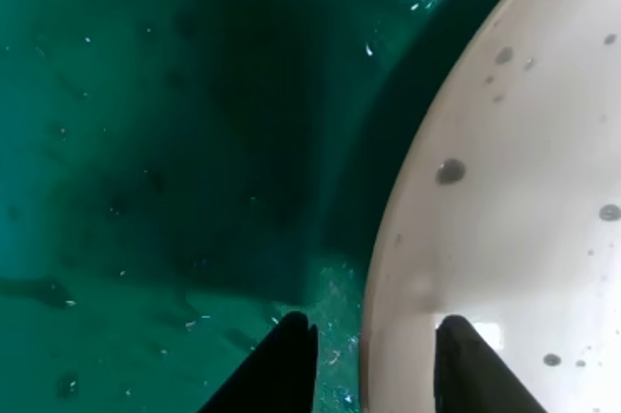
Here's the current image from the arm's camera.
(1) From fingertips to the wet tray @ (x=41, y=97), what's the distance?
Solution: 7.1 cm
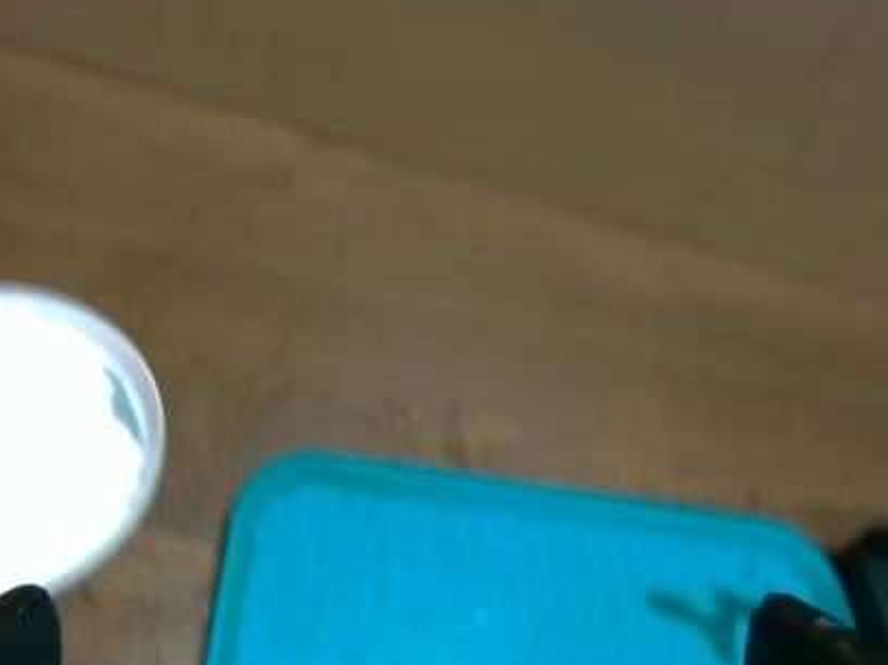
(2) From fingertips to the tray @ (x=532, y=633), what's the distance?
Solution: 34.9 cm
